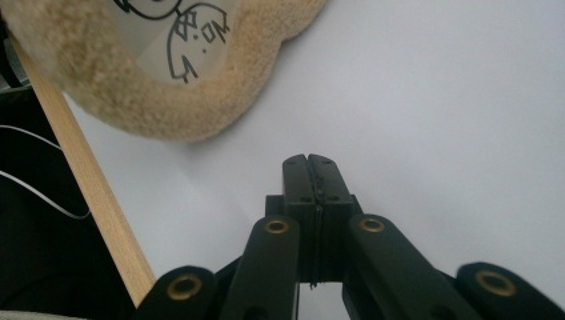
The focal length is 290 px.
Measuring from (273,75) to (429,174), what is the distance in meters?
0.115

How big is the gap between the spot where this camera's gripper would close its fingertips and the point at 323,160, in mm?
13

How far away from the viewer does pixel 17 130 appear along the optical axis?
11.07 inches

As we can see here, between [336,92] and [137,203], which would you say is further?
[336,92]

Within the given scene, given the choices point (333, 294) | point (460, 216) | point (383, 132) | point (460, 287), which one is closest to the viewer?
point (460, 287)

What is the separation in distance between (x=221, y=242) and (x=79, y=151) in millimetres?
119

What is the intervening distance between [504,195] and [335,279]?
12.7cm

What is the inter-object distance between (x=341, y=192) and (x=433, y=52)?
16.4cm

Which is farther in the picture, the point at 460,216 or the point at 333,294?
the point at 460,216

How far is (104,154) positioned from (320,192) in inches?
5.82

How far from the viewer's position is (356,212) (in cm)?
8.5

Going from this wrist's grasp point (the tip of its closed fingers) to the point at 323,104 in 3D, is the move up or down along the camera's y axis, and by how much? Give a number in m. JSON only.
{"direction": "up", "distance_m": 0.044}

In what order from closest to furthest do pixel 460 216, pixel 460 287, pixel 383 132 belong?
pixel 460 287
pixel 460 216
pixel 383 132

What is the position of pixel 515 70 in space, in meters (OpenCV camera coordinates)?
(0.154, -0.060, 0.189)

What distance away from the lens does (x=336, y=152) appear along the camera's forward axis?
0.552 ft

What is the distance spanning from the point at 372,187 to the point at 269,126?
0.230ft

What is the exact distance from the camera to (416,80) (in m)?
0.188

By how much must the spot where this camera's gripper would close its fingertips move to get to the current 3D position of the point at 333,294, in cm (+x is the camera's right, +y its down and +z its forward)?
(1.3, 4.8, 0.8)

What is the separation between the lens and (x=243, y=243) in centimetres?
14.8

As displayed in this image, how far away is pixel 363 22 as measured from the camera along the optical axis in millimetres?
213

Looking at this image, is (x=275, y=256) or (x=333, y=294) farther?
(x=333, y=294)

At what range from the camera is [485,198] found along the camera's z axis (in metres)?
0.154

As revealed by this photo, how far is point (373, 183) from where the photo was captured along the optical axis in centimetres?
15.9

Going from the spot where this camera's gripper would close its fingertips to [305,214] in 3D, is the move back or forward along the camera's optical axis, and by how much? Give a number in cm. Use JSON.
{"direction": "back", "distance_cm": 3.1}

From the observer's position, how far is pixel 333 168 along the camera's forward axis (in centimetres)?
10.7

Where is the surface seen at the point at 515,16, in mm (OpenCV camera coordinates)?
(170, -105, 209)

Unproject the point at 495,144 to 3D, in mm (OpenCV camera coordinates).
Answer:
(124, -9, 167)
